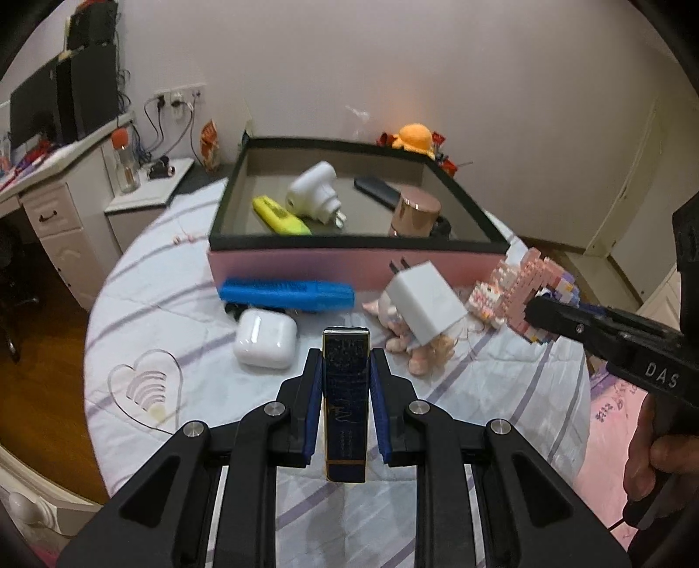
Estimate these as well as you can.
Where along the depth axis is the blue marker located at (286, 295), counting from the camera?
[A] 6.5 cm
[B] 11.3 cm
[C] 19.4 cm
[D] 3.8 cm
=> C
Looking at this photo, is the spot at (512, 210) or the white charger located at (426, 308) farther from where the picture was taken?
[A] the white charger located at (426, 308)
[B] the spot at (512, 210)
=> B
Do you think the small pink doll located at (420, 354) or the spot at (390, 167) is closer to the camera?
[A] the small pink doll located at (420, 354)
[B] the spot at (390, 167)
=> A
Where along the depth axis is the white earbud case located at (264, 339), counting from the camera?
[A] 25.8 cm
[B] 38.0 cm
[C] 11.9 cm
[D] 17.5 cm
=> D
